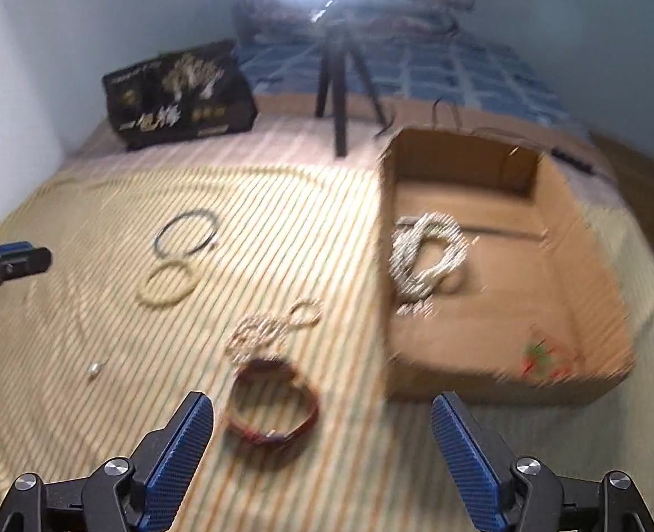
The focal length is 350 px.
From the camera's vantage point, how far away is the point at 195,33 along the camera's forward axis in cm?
82.0

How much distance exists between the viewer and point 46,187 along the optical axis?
0.45 meters

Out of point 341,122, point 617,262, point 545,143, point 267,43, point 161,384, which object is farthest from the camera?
point 267,43

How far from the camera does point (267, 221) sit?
0.34 meters

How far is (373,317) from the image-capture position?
0.834ft

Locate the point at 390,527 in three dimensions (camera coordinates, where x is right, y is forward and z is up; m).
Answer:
(0.038, 0.156, -0.149)

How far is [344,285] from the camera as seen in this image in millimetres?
276

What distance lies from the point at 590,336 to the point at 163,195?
1.498 feet

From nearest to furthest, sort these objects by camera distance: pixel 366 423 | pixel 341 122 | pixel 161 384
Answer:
1. pixel 366 423
2. pixel 161 384
3. pixel 341 122

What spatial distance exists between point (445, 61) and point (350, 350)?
3.009 ft

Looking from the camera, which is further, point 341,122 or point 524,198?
point 341,122

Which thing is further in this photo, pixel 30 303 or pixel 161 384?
pixel 30 303

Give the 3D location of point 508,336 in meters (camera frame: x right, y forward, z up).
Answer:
(0.133, 0.227, -0.048)

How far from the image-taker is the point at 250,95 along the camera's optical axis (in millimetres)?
473

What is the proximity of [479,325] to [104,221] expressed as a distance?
42.5cm

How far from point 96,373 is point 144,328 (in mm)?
59

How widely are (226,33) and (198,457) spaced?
1.26 m

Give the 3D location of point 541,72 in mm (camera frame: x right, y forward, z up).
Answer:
(989, 1211, 937)

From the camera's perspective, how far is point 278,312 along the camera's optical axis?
0.860 feet

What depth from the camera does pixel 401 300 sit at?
0.26 meters

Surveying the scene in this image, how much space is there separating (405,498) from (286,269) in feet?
0.65

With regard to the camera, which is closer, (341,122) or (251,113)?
(341,122)

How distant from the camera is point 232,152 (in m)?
0.45
